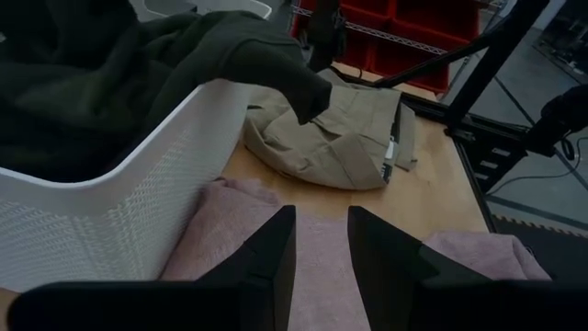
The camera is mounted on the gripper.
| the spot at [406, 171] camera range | 0.58 m |
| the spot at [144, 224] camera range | 0.20 m |
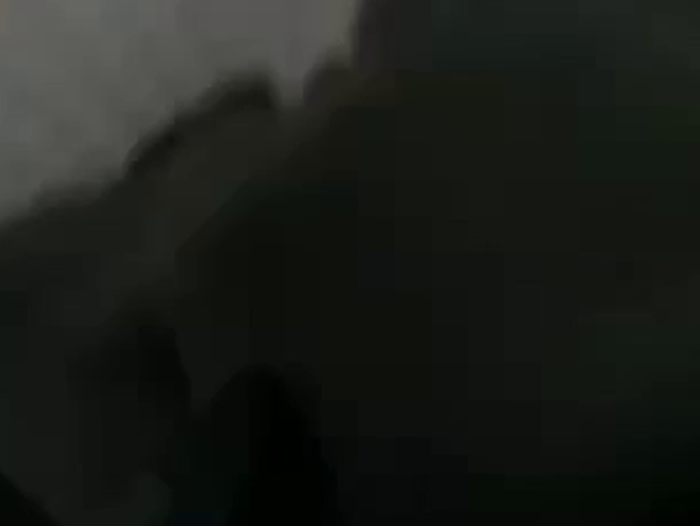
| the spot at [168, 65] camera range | 0.30 m |
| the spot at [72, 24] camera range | 0.25 m |
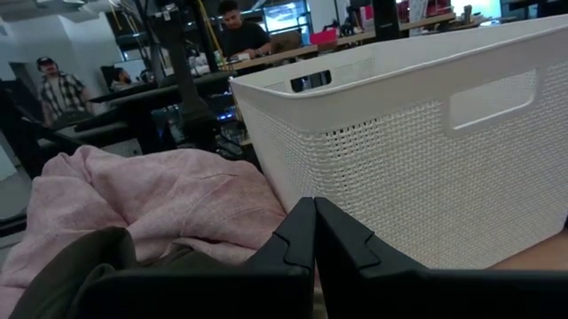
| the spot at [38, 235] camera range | 0.34 m |
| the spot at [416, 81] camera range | 0.18 m |
